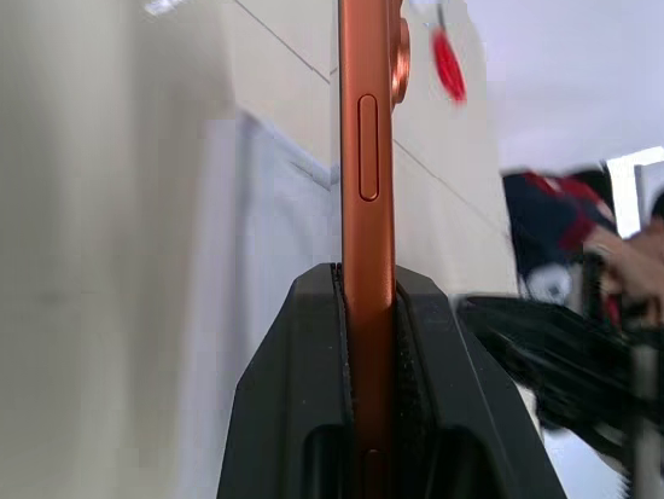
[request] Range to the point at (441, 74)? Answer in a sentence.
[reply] Its depth is about 56.1cm.
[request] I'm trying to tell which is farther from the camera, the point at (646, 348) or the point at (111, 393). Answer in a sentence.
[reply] That would be the point at (646, 348).
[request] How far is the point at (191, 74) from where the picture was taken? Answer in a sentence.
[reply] I'd estimate 20.5cm.
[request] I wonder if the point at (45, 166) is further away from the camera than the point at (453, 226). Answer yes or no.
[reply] no
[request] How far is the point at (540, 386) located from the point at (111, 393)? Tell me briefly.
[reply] About 14.2cm.
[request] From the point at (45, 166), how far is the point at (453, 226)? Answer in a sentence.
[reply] I get 41.6cm.
